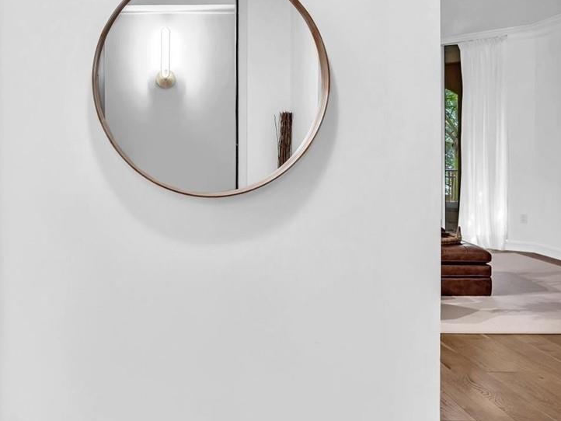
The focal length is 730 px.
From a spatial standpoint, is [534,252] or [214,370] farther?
[534,252]

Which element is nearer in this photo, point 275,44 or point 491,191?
point 275,44

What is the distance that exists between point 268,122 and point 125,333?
836 mm

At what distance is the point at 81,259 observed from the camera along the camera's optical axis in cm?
234

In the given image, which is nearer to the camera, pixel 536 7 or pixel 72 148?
pixel 72 148

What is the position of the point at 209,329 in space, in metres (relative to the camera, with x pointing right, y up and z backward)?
(-0.24, -0.39, -2.42)

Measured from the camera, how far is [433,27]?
2433 mm

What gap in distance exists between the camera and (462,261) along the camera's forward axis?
6.44m

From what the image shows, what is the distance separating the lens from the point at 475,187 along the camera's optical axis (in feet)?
31.2

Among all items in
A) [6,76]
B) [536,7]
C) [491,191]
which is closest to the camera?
[6,76]

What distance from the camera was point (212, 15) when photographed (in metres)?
2.36

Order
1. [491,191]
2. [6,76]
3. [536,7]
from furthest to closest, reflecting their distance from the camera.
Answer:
[491,191] > [536,7] > [6,76]

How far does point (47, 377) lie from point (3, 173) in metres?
0.69

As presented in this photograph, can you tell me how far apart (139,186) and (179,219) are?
170mm

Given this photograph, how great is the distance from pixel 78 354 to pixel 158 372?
272 millimetres

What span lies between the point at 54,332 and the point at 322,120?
1112 millimetres

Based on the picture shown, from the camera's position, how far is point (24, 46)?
2262 mm

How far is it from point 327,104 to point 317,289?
0.60 metres

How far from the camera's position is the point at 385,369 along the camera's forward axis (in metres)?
2.49

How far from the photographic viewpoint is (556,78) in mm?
8456

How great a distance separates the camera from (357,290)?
247cm

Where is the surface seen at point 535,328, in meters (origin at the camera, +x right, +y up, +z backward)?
(1.69, -0.79, -5.32)

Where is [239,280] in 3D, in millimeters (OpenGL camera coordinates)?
(-139, -228, -2418)
